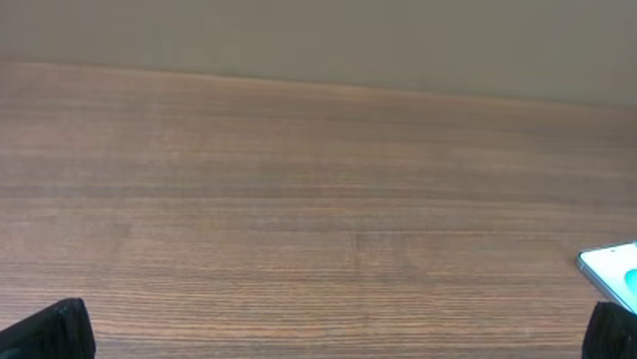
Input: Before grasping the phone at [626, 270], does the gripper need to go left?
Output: no
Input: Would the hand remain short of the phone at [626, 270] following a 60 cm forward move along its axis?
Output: no
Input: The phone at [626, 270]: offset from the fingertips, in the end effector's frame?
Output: right by 21.1 cm, then down by 17.8 cm, then forward by 23.1 cm
